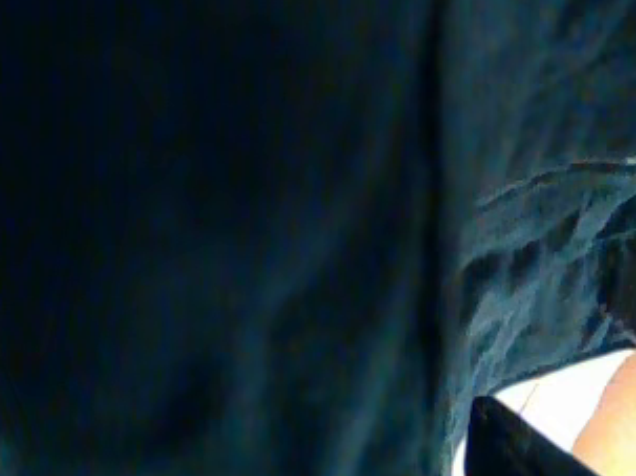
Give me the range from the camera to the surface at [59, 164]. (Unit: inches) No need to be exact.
3 inches from the camera.
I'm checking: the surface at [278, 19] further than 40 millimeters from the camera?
yep
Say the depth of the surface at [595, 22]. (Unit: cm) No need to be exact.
I'd say 17 centimeters.
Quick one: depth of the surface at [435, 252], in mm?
That's 140 millimeters.
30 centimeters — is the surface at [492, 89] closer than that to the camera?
yep
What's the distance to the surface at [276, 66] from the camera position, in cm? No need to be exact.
10 centimeters.
